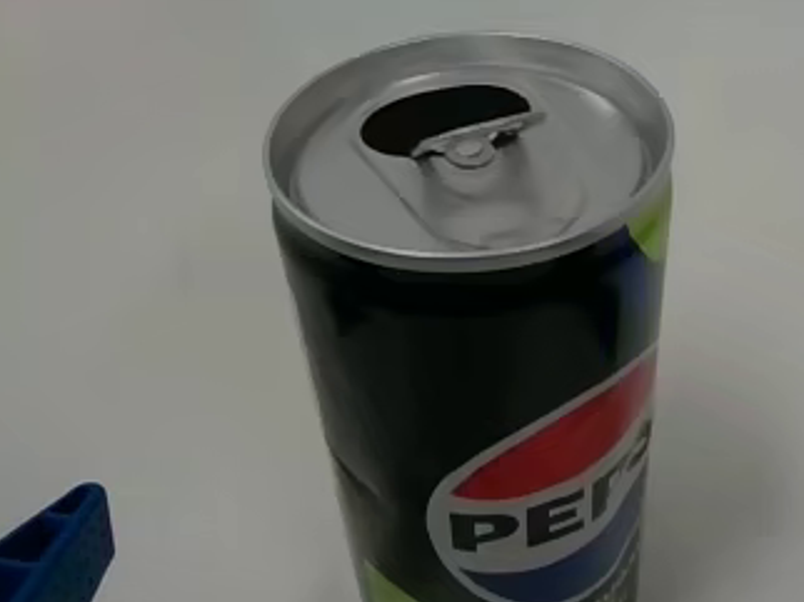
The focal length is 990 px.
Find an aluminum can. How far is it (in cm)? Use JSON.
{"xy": [478, 380], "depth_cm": 11.7}
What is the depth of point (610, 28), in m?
0.37
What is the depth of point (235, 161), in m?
0.31
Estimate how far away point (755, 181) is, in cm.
28.5
